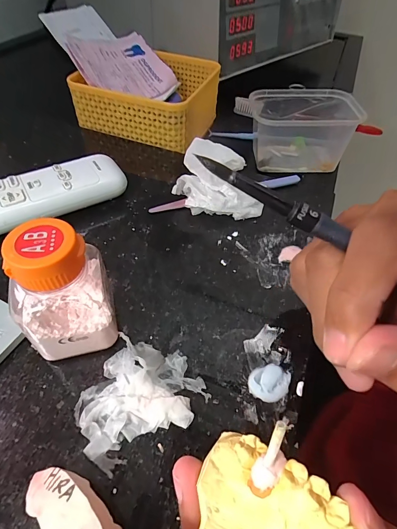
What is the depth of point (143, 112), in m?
0.326
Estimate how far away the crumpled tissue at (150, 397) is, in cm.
15.5
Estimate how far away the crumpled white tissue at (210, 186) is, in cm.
24.4
